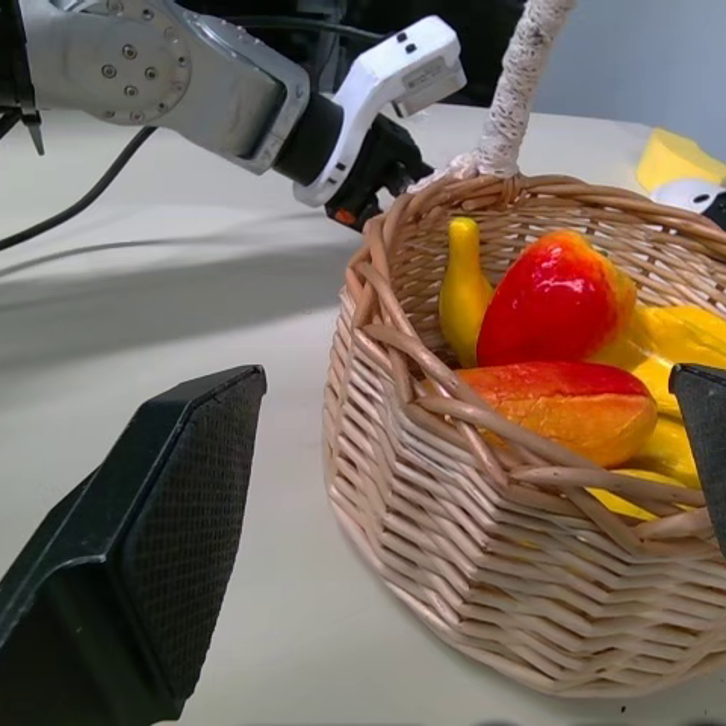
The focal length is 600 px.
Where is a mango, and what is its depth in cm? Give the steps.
Position in the image: (564, 404)
Edges: (501, 364), (648, 436)
Span in the image = √((648 - 501)² + (436 - 364)²) = 164 px
Real span ≈ 6.1 cm
Depth = focal length × real span / span in the image = 600 × 6.1 / 164 = 22.3 cm
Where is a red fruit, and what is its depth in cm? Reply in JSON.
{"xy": [549, 298], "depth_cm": 24.5}
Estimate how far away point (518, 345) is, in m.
0.250
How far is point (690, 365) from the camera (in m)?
0.100
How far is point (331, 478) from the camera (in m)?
0.230
